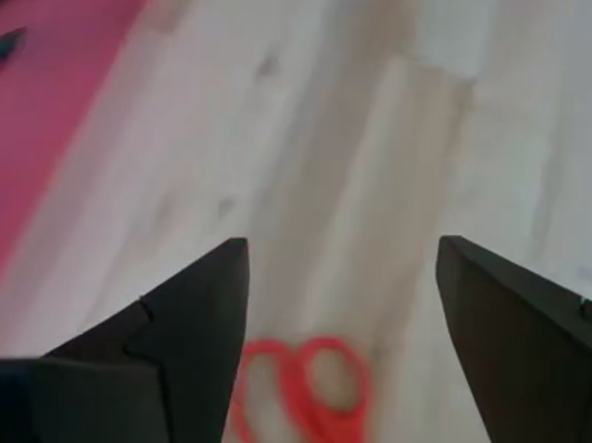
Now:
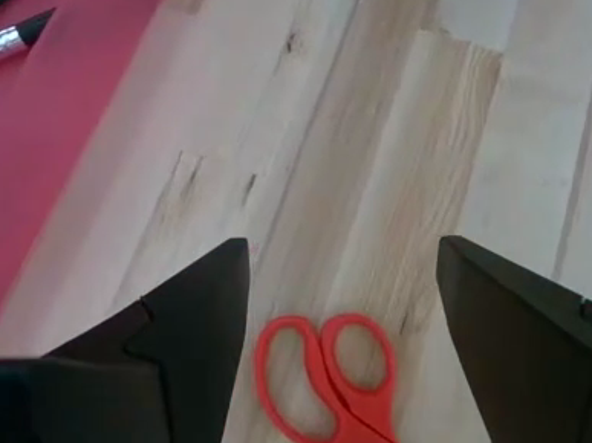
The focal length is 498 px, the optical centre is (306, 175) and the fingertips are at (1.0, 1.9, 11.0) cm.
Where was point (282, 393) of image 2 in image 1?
[256, 418]
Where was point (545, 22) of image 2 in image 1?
[513, 50]
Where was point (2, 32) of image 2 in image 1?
out of view
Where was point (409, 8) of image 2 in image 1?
[383, 35]
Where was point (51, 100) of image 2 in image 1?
[23, 121]
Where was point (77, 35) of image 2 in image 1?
[50, 54]
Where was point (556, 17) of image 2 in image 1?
[523, 46]
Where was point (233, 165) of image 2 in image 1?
[209, 188]
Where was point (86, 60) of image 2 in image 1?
[60, 80]
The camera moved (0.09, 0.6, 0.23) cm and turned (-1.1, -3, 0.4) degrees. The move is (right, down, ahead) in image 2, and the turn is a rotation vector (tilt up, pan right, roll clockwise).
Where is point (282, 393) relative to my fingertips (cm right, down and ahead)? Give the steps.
In image 1: (256, 418)
Lens distortion: small
With the camera's turn undone = (256, 418) rotated by (1.1, 3, -0.4) degrees = (284, 406)
Shift in y = 406 - 393 = 13 px
Pixels from centre = 406 - 175 = 231 px
Depth = (focal length · move down - pixels from centre · move ahead) / shift = (498 · 0.6 - 231 · 0.23) / 13 = (298.8 - 53.13) / 13 = 245.67 / 13 = 18.9 cm
Right of the camera = (x - centre x) · depth / focal length = (282 - 306) · 18.9 / 498 = -0.9 cm
Down from the camera = (y - centre y) · depth / focal length = (393 - 175) · 18.9 / 498 = 8.3 cm
Offset = (right, down, depth) - fingertips = (-0.9, 8.3, 18.9) - (1.0, 1.9, 11.0) = (-1.9, 6.4, 7.9) cm
Is that point where the fingertips would close? no
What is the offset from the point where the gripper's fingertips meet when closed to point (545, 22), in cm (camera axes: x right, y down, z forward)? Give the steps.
In image 1: (513, 50)
Lens distortion: small
With the camera's turn undone = (513, 50) rotated by (1.1, 3, -0.4) degrees = (545, 35)
Shift in y = 35 - 22 = 13 px
Pixels from centre = 35 - 175 = -140 px
Depth = (focal length · move down - pixels from centre · move ahead) / shift = (498 · 0.6 - (-140) · 0.23) / 13 = (298.8 - (-32.2)) / 13 = 331 / 13 = 25.5 cm
Right of the camera ≈ 12.4 cm
Down from the camera ≈ -7.9 cm
Offset = (right, down, depth) - fingertips = (12.4, -7.9, 25.5) - (1.0, 1.9, 11.0) = (11.4, -9.8, 14.5) cm
Is that point where the fingertips would close? no
